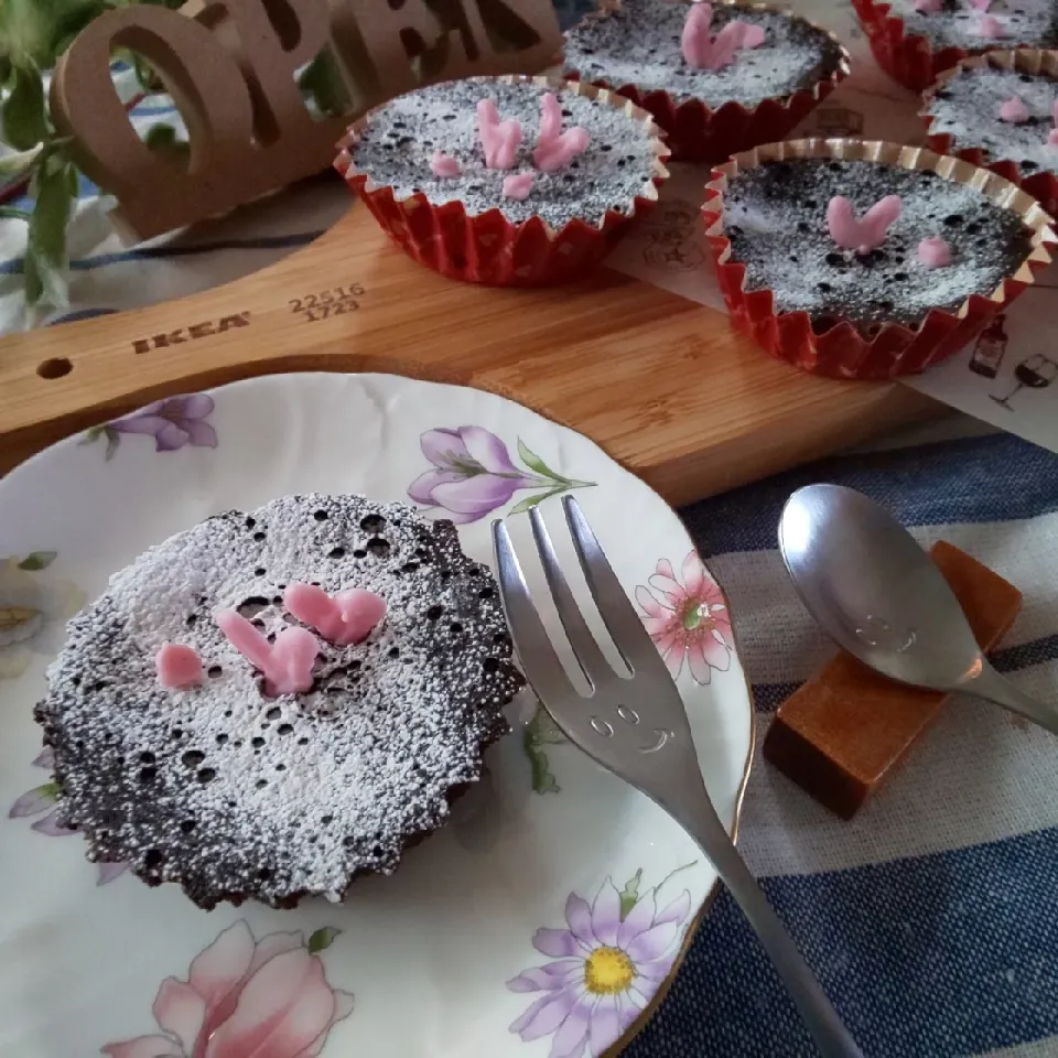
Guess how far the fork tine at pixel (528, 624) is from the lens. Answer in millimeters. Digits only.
239
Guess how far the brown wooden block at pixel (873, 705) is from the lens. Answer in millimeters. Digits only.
237
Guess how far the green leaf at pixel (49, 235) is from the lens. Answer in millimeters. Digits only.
316
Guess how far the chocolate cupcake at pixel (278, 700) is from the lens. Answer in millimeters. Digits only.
235
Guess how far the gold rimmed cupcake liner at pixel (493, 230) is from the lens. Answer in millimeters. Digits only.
310
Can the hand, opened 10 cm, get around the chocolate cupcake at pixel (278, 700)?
Yes
